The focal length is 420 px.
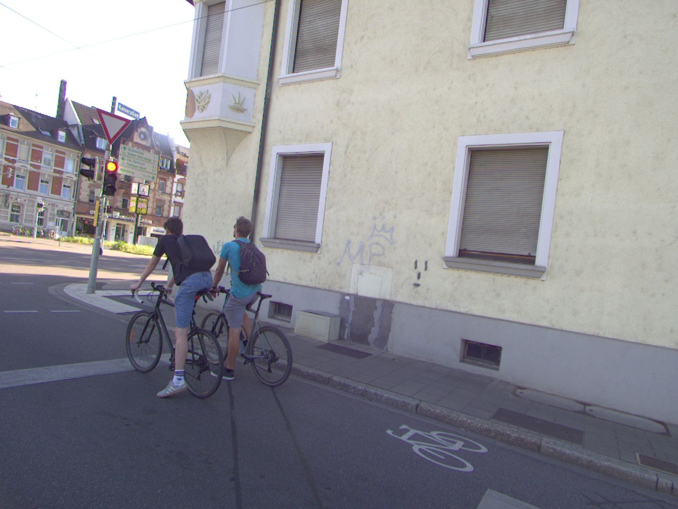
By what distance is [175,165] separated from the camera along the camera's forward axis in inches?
2660

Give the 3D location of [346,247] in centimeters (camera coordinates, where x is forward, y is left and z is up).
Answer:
(783, -15, 12)

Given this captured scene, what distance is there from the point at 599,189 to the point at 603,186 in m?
0.06

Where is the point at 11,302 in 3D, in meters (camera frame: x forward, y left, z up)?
(8.04, 6.24, -0.89)

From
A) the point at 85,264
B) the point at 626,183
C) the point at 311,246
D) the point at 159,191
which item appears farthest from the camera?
the point at 159,191

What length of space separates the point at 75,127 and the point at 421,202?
6298 cm

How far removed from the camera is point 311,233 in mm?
8497

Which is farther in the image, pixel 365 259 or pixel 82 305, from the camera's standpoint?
pixel 82 305

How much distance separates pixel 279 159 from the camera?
8.96 metres

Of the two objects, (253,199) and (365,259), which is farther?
(253,199)

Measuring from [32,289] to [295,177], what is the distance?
689 cm

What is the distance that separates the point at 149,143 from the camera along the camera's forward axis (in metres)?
62.4

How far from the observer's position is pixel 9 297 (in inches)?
336

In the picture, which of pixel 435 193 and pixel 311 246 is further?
pixel 311 246

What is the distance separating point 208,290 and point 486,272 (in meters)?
4.15

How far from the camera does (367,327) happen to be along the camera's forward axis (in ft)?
24.3

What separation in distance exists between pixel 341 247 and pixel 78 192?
58.9 m

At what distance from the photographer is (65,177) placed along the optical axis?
176ft

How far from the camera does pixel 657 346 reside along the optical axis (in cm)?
528

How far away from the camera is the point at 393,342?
280 inches

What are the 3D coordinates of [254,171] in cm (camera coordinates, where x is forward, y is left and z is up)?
(926, 185, 174)

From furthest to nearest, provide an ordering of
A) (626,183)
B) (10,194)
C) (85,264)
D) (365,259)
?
(10,194), (85,264), (365,259), (626,183)

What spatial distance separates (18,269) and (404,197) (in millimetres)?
12745
